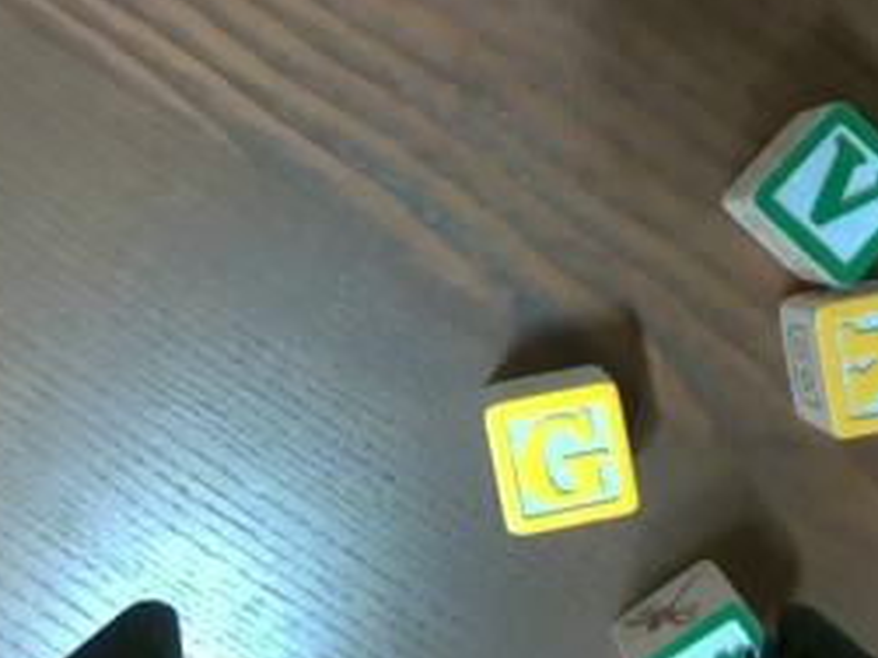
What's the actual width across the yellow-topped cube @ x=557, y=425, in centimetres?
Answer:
2.9 cm wide.
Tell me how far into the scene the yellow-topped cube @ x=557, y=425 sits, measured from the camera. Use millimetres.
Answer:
Around 252 mm.
